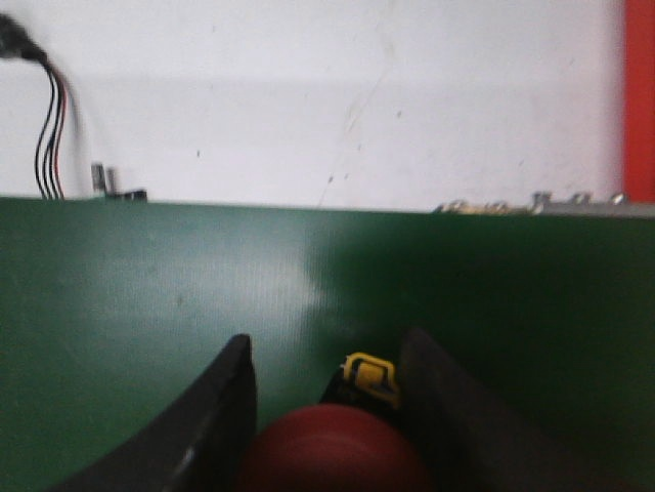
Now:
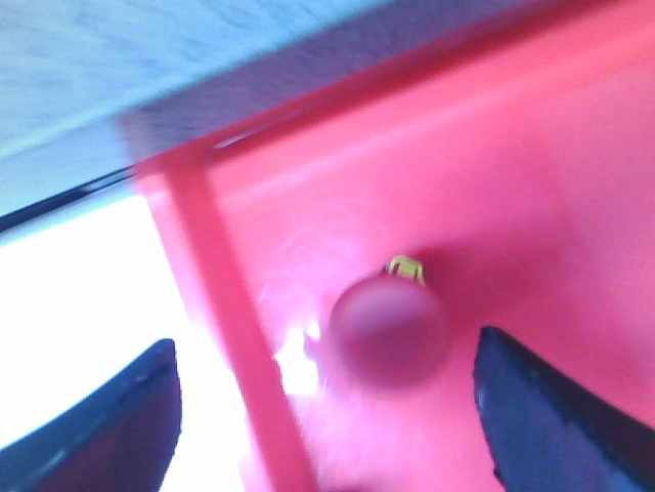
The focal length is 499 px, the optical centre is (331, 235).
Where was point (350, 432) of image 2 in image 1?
out of view
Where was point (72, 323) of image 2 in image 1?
[444, 17]
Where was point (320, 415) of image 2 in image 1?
out of view
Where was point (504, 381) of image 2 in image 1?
on the gripper
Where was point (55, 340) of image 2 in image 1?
[424, 27]
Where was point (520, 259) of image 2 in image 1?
out of view
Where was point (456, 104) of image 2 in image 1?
out of view
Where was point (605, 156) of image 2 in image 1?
out of view
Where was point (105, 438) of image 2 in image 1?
on the gripper
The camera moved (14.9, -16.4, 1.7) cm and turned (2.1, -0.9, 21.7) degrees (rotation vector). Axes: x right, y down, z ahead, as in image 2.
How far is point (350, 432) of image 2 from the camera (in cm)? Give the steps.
Same point in image 1: out of view, so can't triangulate
Depth ≈ 22.9 cm
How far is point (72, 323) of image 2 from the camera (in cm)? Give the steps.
Same point in image 1: (444, 17)
Lens distortion: small
Corrected for the turn = (444, 17) rotated by (-2.1, 0.9, -21.7) degrees = (366, 10)
Disparity in y = 10 - 323 = -313 px
Pixels from centre = 10 - 235 = -225 px
Depth = (focal length · move down - pixels from centre · move ahead) / disparity = (499 · (-16.4) - (-225) · 1.7) / (-313) = (-8183.6 - (-382.5)) / (-313) = -7801.1 / (-313) = 24.9 cm
